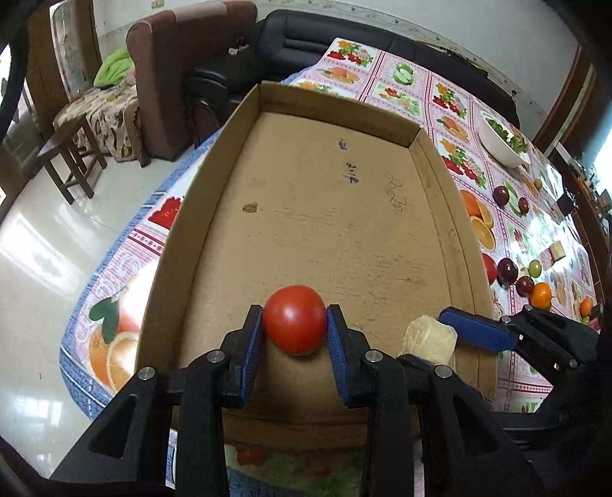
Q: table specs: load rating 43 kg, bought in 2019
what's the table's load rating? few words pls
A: 43 kg
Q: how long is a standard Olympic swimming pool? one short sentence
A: An Olympic swimming pool is 50 metres long.
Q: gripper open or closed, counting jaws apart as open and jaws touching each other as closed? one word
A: Open
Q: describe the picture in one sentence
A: A black gripper with blue pads has a red tomato between its jaws over a shallow cardboard box, on a table with a fruit-patterned cloth and some small fruit and other items around it.
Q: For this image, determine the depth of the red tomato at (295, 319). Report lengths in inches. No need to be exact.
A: I'd estimate 4 inches.
